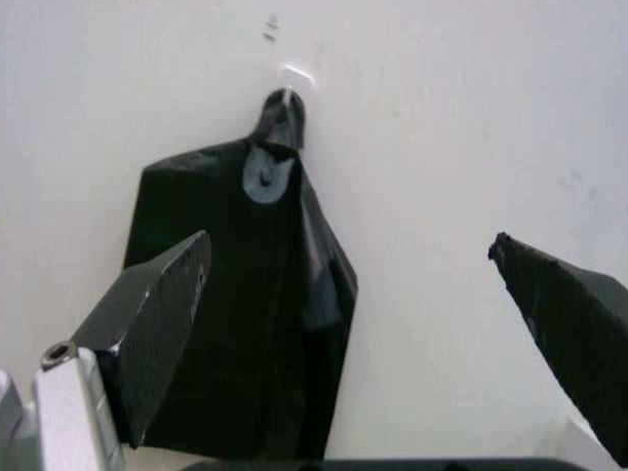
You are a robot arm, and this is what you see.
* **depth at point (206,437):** 17.4 inches
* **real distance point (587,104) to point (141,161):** 23.9 inches
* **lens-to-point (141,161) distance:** 18.3 inches
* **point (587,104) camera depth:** 17.2 inches
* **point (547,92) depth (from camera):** 17.3 inches
